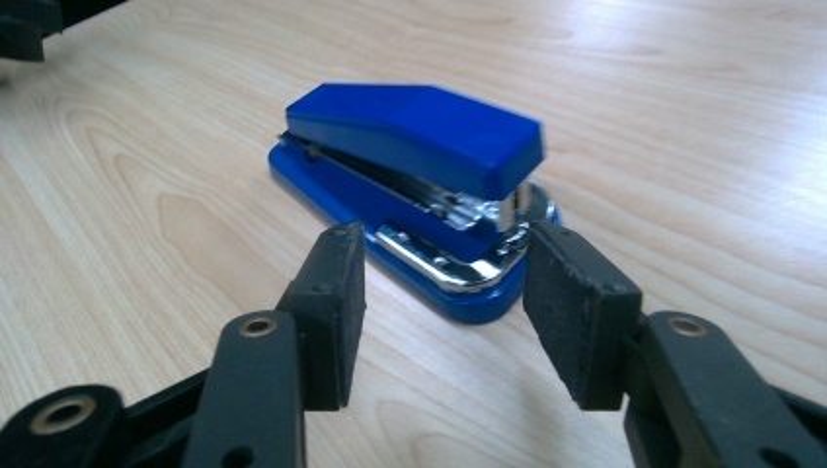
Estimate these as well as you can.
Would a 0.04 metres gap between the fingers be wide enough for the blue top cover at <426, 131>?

Yes.

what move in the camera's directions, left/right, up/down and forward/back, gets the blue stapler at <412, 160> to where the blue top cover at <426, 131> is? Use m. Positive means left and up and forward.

[-0.004, +0.007, -0.007]

